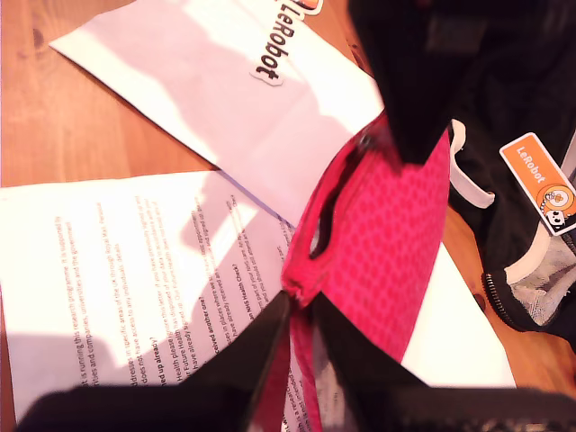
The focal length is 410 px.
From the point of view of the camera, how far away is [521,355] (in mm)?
315

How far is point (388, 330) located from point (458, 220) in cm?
21.5

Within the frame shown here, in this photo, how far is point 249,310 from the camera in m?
0.238

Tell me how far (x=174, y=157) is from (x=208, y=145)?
26 millimetres

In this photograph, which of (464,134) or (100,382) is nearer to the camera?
(100,382)

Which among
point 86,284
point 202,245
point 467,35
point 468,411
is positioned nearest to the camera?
point 468,411

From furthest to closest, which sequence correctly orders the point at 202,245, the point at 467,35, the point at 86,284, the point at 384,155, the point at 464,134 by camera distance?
the point at 464,134 > the point at 202,245 > the point at 86,284 > the point at 384,155 > the point at 467,35

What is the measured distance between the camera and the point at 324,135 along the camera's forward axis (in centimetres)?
33.6

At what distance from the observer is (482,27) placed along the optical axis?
0.129 meters

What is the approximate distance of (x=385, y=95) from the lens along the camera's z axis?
0.160 metres

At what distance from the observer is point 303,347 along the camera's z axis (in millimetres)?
126

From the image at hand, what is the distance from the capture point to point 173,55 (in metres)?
0.306

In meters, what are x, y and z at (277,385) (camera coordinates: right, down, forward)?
(-0.004, 0.041, 0.101)

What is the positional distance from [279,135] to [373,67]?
0.171 m

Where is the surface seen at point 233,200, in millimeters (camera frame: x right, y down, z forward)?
(-40, -12, 269)

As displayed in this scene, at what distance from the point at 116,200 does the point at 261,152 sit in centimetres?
10.7

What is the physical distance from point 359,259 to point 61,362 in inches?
5.70

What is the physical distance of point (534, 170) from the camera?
397 millimetres

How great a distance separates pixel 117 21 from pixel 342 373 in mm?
312

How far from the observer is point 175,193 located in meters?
0.254

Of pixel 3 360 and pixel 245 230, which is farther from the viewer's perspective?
pixel 245 230

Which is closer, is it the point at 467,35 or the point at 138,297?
the point at 467,35

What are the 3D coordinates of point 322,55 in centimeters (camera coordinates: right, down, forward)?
(2.7, -15.5, 38.7)
